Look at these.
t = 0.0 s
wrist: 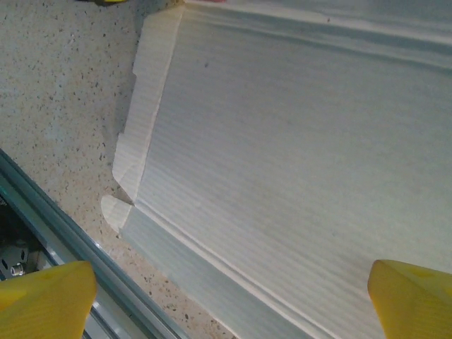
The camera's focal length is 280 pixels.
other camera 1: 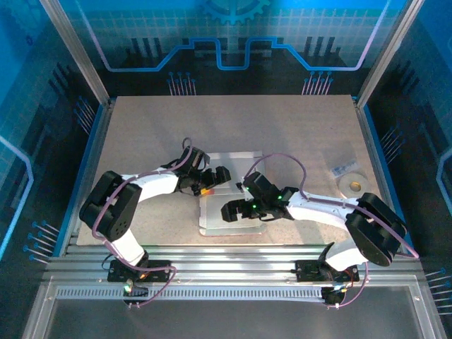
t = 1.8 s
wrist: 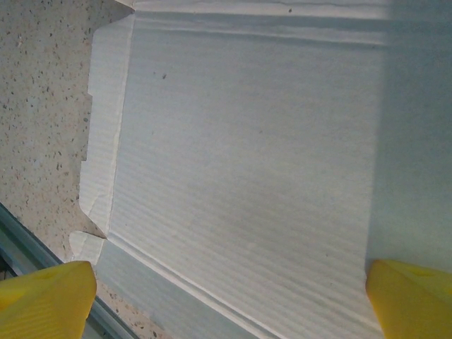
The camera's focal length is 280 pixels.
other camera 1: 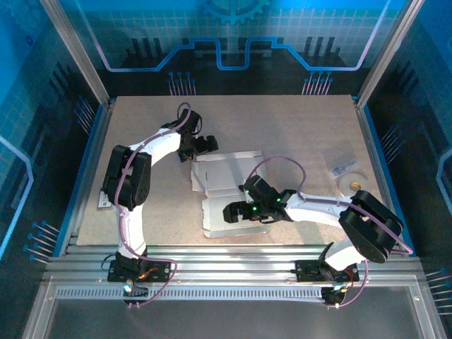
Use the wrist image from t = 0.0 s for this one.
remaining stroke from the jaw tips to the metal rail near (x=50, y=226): 0.14 m
